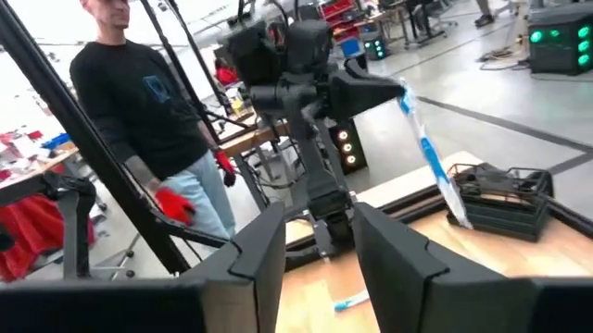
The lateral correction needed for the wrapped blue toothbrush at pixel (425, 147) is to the right.
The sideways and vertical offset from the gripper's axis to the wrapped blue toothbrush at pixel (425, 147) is 13.2 cm right and 4.3 cm down.
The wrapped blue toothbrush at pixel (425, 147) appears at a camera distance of 32.8 cm.
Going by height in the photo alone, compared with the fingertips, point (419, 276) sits lower.
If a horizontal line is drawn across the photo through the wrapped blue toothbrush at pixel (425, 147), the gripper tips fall below it.
